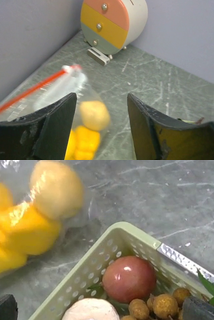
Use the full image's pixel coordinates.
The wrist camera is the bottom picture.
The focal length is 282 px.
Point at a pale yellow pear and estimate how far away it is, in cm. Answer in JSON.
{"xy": [56, 186], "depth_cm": 36.0}
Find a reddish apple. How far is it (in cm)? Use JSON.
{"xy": [127, 278], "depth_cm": 32.8}
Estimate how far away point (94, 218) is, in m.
0.447
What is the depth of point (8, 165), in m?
0.384
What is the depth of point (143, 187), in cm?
43.8
